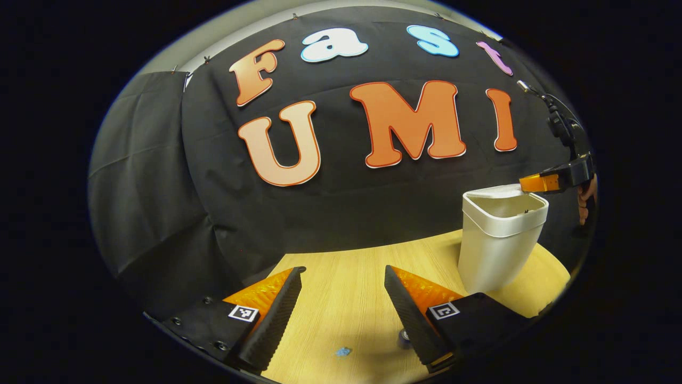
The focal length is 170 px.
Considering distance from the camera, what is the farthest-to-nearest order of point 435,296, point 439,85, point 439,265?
point 439,265, point 439,85, point 435,296

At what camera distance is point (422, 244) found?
0.828 ft

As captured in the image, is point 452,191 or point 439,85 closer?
point 439,85

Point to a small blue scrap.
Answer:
(343,351)

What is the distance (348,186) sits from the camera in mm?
214

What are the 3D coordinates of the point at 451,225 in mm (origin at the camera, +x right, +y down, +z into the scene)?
(188, 59, 243)

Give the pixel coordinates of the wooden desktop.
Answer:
(341, 309)

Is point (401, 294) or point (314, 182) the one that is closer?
point (401, 294)

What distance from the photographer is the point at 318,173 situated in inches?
8.11

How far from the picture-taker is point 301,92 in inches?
6.36

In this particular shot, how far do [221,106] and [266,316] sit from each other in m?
0.286

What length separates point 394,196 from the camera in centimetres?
21.7

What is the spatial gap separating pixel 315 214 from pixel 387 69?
0.781 feet

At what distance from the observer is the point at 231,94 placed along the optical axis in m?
0.166

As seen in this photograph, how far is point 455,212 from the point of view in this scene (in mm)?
226

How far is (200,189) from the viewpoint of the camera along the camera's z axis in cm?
18.1

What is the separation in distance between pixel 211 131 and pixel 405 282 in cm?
30.4

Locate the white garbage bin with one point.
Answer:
[498,245]

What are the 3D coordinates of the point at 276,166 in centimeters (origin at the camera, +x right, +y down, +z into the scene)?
(-8.1, -4.1, 20.4)

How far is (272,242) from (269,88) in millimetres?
257
